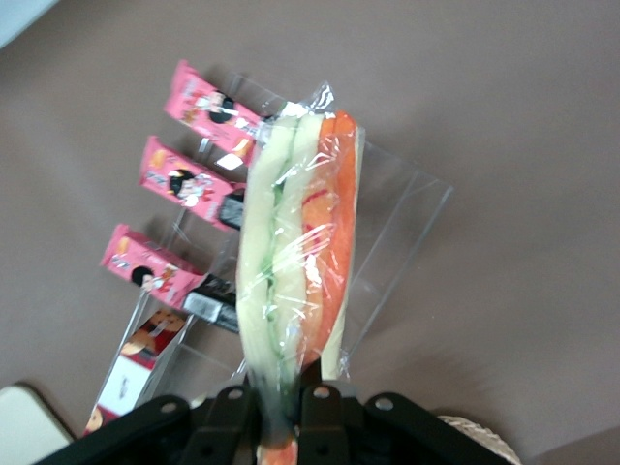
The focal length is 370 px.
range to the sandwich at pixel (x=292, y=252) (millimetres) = 133
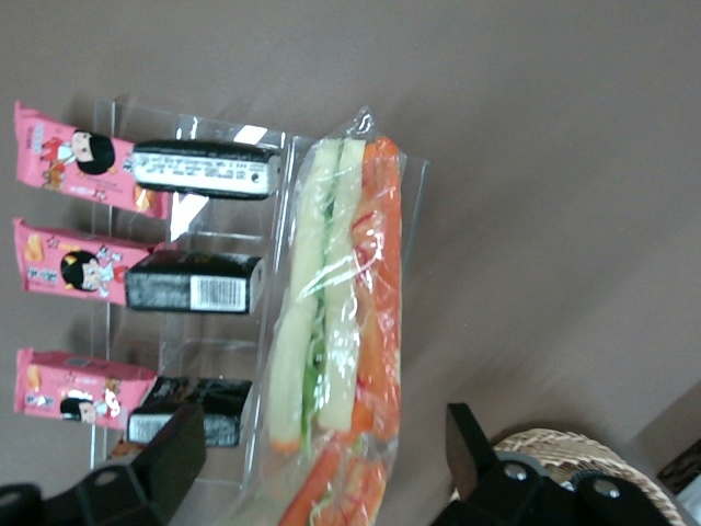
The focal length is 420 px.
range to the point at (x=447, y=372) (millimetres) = 430
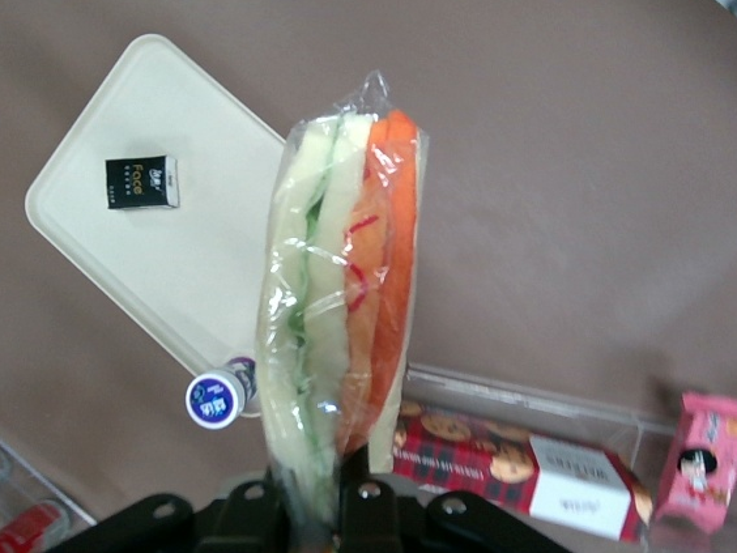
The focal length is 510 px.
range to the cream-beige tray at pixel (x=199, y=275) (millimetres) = 564
